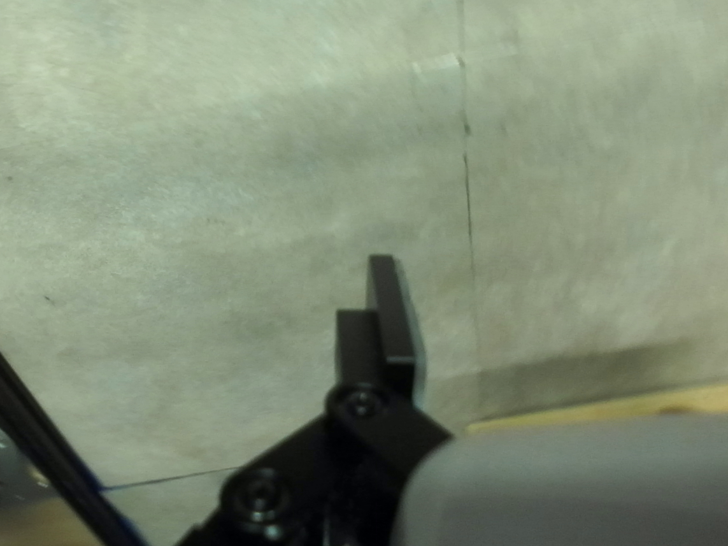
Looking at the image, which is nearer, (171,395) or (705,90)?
(705,90)

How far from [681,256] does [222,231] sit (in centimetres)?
27.6

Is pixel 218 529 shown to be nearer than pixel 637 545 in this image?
No

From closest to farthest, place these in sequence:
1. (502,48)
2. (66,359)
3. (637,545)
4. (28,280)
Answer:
(637,545) < (502,48) < (28,280) < (66,359)

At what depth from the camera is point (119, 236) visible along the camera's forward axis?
0.377 meters

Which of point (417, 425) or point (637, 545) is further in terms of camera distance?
point (417, 425)

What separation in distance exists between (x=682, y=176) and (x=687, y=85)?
57 mm

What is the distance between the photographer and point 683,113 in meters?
0.362

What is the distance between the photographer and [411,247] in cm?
40.4

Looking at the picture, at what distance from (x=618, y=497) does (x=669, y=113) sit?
329 mm

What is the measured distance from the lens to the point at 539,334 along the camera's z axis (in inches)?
18.34

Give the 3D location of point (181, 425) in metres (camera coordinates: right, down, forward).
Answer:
(-0.136, 0.113, 0.498)

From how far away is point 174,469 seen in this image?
532 mm

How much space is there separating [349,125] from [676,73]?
0.160m

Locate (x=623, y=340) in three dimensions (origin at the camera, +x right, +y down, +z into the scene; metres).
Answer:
(0.173, 0.045, 0.478)

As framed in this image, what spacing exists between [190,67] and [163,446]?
311 mm

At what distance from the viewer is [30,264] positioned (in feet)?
1.259

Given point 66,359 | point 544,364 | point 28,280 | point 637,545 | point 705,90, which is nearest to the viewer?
point 637,545

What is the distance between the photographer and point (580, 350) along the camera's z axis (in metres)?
0.482

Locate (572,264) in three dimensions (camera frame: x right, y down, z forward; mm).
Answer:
(125, -5, 426)

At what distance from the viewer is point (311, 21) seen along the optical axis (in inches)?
12.08

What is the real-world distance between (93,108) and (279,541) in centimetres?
28.4

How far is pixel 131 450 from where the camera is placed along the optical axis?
0.513 metres
